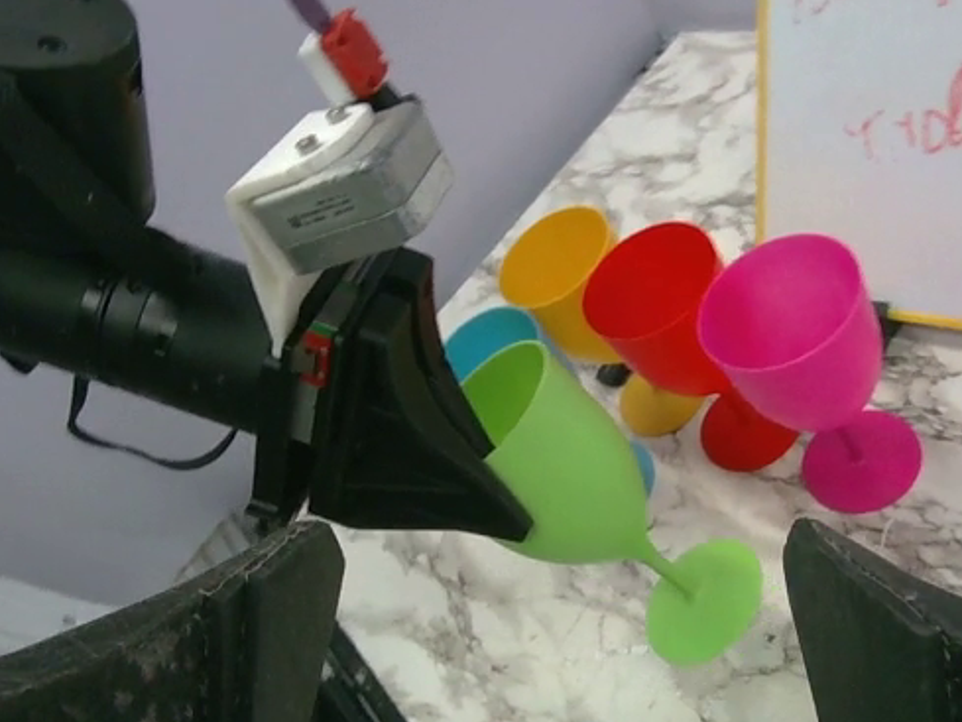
### If the cyan cup near 500,325 is the target, is a leftward correction in the camera view the wrong move?
No

### If something were placed exactly halfway between the cyan cup near 500,325 and the red cup near 646,290, would it appear to the left of the cyan cup near 500,325?
No

### Tallying items from right to left across the image, does the magenta cup near 789,325 get tallied before the yellow cup near 549,264?
Yes

### Cropping steadily from the left border, which object starts losing pixels first: the magenta cup near 789,325 or the yellow cup near 549,264?
The yellow cup

